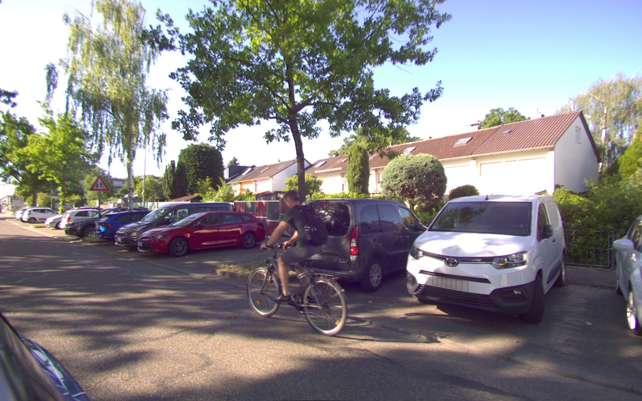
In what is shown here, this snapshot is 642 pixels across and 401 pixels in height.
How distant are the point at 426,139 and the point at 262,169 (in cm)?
2801

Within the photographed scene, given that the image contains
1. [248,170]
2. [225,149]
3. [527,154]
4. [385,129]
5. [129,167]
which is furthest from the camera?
[248,170]

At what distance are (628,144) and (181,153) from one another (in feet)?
125

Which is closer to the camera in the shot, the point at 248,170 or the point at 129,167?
the point at 129,167

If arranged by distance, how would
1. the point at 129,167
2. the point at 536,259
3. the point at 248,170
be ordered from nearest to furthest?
the point at 536,259
the point at 129,167
the point at 248,170

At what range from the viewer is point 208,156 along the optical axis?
35.2 meters

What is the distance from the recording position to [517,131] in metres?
24.8

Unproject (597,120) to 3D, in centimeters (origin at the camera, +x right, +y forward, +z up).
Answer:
(2372, 2810, 645)

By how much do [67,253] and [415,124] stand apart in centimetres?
1289

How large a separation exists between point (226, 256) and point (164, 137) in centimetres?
1061

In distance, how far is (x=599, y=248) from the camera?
831cm

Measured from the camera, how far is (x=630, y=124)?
24.9m

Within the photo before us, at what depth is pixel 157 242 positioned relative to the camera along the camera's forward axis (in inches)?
415

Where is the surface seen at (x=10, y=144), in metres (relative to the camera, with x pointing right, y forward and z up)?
(-34.34, 37.51, 6.03)

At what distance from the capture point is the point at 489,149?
78.3 ft

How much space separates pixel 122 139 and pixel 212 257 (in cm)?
920

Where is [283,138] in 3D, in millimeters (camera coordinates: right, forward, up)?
(-942, 9579, 1706)

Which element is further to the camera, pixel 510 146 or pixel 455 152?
pixel 455 152

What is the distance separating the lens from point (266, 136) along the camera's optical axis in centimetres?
893

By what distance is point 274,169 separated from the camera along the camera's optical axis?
48901 mm

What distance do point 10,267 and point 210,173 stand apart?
1063 inches

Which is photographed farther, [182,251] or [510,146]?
[510,146]

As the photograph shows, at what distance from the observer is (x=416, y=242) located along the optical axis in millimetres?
5419
